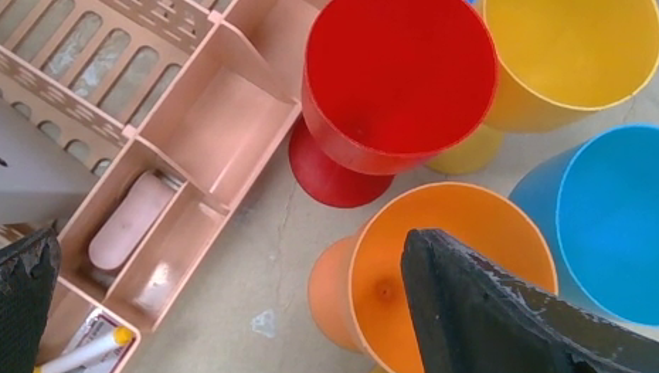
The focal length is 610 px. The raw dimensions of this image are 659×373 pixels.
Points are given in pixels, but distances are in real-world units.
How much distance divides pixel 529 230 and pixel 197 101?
0.726 feet

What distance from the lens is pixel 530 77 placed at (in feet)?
1.19

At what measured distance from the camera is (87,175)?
0.37 m

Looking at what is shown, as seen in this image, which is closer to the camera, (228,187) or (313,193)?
(228,187)

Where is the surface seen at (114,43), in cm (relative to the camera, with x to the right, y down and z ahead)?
(-15.1, -10.0, 40.7)

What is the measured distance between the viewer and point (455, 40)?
281 millimetres

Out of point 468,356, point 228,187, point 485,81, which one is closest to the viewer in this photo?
point 468,356

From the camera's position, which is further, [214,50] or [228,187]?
[228,187]

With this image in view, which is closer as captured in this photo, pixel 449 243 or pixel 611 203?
pixel 449 243

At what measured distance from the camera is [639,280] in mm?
298

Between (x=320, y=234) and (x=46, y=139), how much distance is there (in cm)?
18.7

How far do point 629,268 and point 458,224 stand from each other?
0.313 ft

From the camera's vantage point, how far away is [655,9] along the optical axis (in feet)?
0.92

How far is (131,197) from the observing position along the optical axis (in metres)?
0.34

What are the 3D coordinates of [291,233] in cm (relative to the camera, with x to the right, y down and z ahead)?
(-2.6, 3.0, 40.5)

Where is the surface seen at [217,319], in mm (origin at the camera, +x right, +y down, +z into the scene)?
(-71, 83, 387)

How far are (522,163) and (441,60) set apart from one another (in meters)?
0.17

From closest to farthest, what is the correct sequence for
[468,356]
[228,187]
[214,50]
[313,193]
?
1. [468,356]
2. [214,50]
3. [228,187]
4. [313,193]

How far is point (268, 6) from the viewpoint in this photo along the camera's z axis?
1.346ft

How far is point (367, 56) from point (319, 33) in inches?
1.90

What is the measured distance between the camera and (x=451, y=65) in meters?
0.29

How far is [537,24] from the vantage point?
1.105ft

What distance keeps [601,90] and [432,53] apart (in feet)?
0.28
